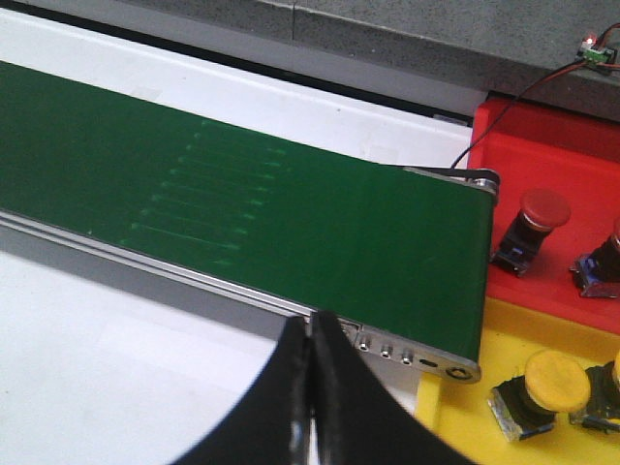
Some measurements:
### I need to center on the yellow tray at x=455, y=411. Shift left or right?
right

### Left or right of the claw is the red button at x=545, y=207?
right

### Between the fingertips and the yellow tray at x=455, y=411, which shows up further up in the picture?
the fingertips

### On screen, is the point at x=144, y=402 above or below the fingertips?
below

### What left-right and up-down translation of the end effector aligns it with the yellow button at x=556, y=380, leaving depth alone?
right: 14.9 cm and down: 12.5 cm

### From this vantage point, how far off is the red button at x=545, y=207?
about 37.6 cm

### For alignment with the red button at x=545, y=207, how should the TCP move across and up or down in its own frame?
right: 18.2 cm and down: 5.1 cm

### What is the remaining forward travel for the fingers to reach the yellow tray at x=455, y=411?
about 18.5 cm

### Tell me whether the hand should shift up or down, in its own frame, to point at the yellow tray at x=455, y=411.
down

